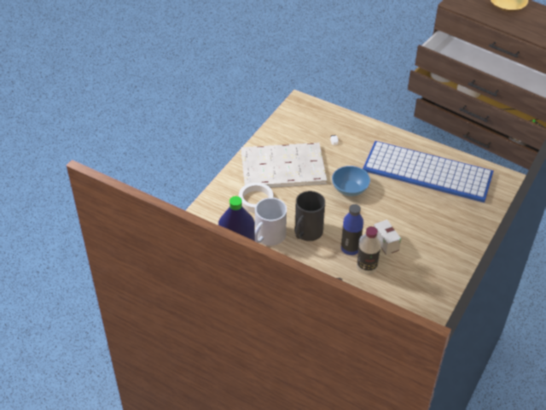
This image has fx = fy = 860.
Q: Need depth of the book near (283, 165) from the camera.
A: 2.48 meters B: 1.47 meters C: 0.51 meters D: 0.87 meters
A: A: 2.48 meters
Q: Need depth of point (399, 159) from the camera.
A: 0.55 meters B: 1.18 meters C: 2.50 meters
A: C: 2.50 meters
Q: Need depth of the mug near (270, 228) from the camera.
A: 2.24 meters B: 3.96 meters C: 6.99 meters
A: A: 2.24 meters
Q: Need depth of the bottle near (351, 231) from the camera.
A: 10.70 meters B: 6.31 meters C: 2.20 meters D: 3.72 meters
A: C: 2.20 meters
